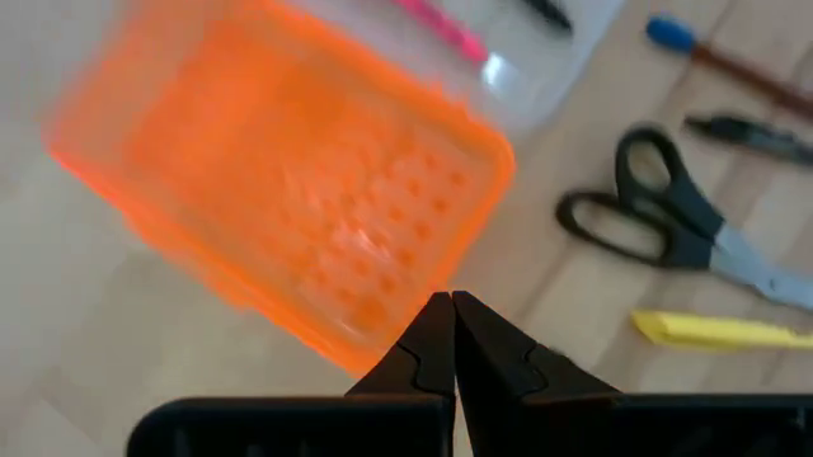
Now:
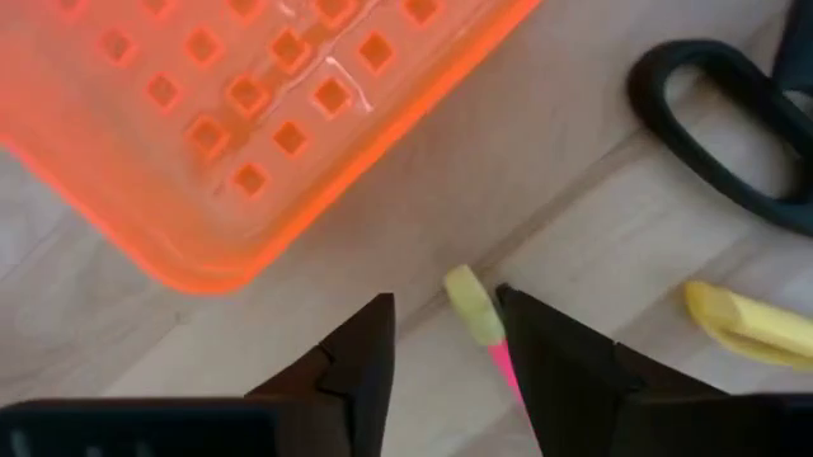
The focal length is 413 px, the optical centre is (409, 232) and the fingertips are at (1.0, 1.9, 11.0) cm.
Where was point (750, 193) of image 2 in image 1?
[643, 256]
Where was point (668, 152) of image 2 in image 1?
[591, 246]
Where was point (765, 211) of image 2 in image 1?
[653, 263]
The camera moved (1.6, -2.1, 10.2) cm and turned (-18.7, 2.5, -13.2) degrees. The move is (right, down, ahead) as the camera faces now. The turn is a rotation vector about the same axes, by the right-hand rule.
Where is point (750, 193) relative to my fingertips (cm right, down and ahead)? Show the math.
In image 1: (643, 256)
Lens distortion: small
Without the rotation = (643, 256) rotated by (18.7, -2.5, 13.2) degrees = (627, 172)
Disparity in x = 627 - 750 = -123 px
Pixels from centre = 627 - 409 = 218 px
Depth = (focal length × move right - pixels from centre × move ahead) / disparity = (413 × 1.6 - 218 × 10.2) / (-123) = (660.8 - 2223.6) / (-123) = -1562.8 / (-123) = 12.7 cm
Right of the camera = (x - centre x) × depth / focal length = (750 - 409) × 12.7 / 413 = 10.5 cm
Down from the camera = (y - centre y) × depth / focal length = (193 - 232) × 12.7 / 413 = -1.2 cm
Offset = (right, down, depth) - fingertips = (10.5, -1.2, 12.7) - (1.0, 1.9, 11.0) = (9.5, -3.1, 1.7) cm
Between the fingers? no
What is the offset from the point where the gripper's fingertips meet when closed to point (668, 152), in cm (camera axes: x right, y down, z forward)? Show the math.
In image 1: (591, 246)
Lens distortion: small
Without the rotation = (591, 246) rotated by (18.7, -2.5, 13.2) degrees = (582, 151)
Disparity in x = 582 - 668 = -86 px
Pixels from centre = 582 - 409 = 173 px
Depth = (focal length × move right - pixels from centre × move ahead) / disparity = (413 × 1.6 - 173 × 10.2) / (-86) = (660.8 - 1764.6) / (-86) = -1103.8 / (-86) = 12.8 cm
Right of the camera = (x - centre x) × depth / focal length = (668 - 409) × 12.8 / 413 = 8.0 cm
Down from the camera = (y - centre y) × depth / focal length = (152 - 232) × 12.8 / 413 = -2.5 cm
Offset = (right, down, depth) - fingertips = (8.0, -2.5, 12.8) - (1.0, 1.9, 11.0) = (7.0, -4.4, 1.8) cm
Between the fingers? no
